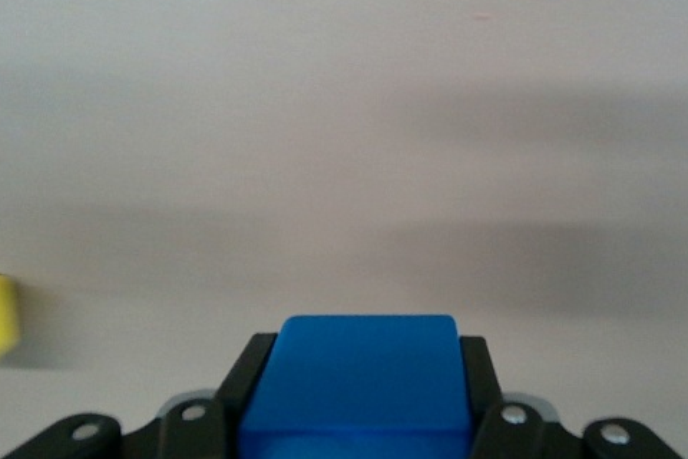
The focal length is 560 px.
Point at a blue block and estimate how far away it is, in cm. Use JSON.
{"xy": [359, 393], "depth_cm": 12.5}
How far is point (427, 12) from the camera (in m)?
0.303
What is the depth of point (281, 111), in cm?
32.1
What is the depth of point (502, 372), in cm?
36.2
